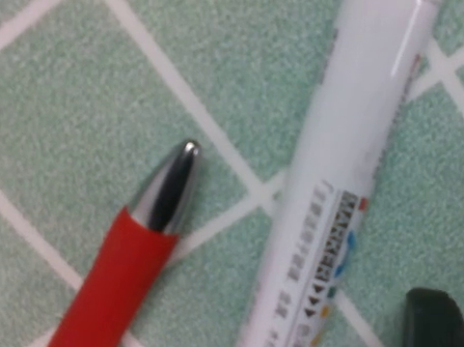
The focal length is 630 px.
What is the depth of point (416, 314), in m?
0.10
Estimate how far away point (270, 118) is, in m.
0.11
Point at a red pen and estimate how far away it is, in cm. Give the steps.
Location: (107, 304)
Edge pixels: (81, 285), (134, 314)
Apparent span = √((134 - 81)² + (314 - 285)²) = 60 px
Physical span ≈ 1.0 cm
Distance from the camera = focal length · physical span / apparent span = 630 · 1.0 / 60 = 10.5 cm
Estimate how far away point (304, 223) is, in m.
0.10
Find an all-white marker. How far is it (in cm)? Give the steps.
Location: (339, 200)
Edge pixels: (285, 183), (365, 210)
Apparent span = √((365 - 285)² + (210 - 183)²) = 84 px
Physical span ≈ 1.5 cm
Distance from the camera = focal length · physical span / apparent span = 630 · 1.5 / 84 = 11.2 cm
